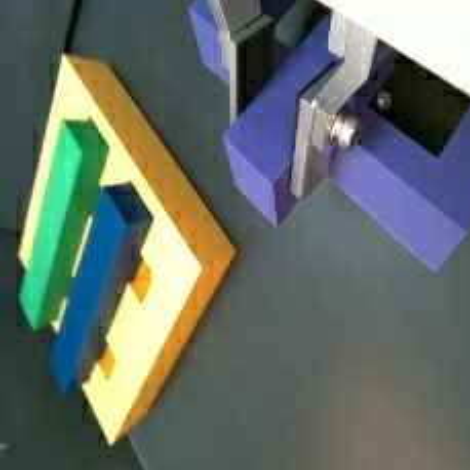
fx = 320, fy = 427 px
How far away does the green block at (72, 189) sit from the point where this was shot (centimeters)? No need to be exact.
30
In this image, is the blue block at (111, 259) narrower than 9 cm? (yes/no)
yes
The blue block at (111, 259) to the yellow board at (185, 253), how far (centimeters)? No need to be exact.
7
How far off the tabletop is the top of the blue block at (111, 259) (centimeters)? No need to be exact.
8
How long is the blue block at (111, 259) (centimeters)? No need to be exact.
20
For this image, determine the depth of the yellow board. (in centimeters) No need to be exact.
27
